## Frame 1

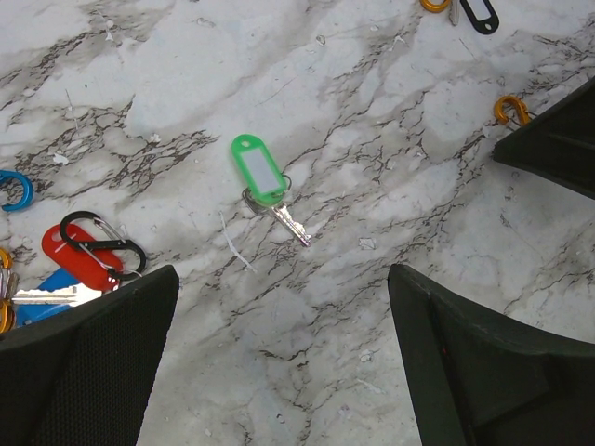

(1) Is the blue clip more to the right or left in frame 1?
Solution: left
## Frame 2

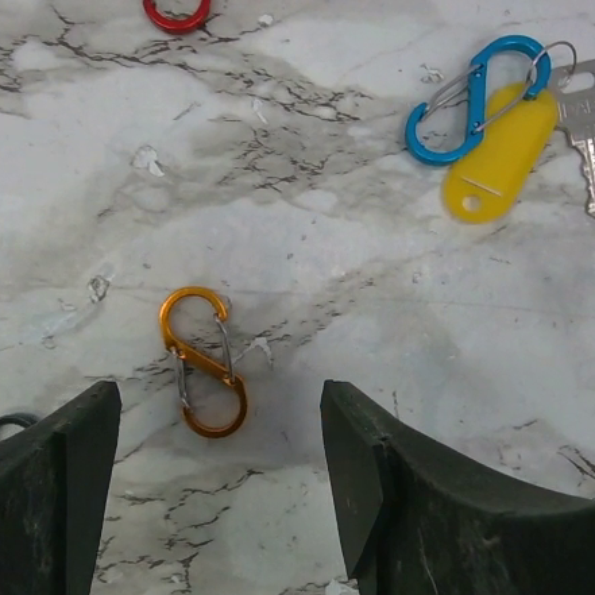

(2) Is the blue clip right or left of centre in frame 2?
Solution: right
